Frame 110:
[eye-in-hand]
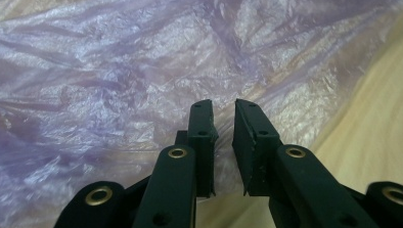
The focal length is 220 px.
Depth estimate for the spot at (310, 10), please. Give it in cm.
14.3
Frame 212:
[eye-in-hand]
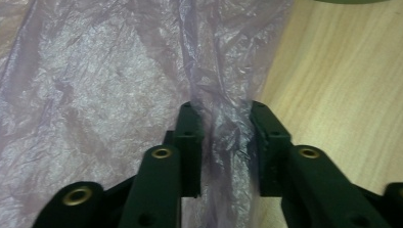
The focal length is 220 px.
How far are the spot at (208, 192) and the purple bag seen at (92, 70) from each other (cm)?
8.6
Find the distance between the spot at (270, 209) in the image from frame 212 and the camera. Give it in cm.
8.3
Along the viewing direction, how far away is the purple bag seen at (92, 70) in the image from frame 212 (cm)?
11.8
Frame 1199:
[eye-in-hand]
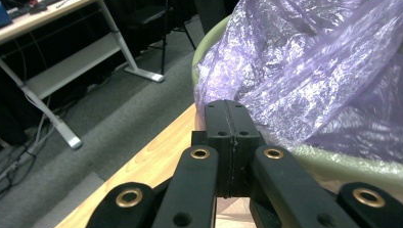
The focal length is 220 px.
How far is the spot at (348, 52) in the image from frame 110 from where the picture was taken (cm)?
11.6
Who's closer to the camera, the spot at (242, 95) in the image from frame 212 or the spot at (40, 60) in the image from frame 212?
spot at (242, 95) in the image from frame 212
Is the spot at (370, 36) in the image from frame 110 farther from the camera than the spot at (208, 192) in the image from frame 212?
yes
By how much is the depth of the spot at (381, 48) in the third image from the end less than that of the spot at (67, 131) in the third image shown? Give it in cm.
141.3
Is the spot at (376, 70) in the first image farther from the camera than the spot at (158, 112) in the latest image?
no
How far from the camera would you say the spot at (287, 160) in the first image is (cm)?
7.1
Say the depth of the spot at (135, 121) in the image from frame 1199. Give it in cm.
151.6
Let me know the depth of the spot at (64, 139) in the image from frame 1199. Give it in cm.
149.8
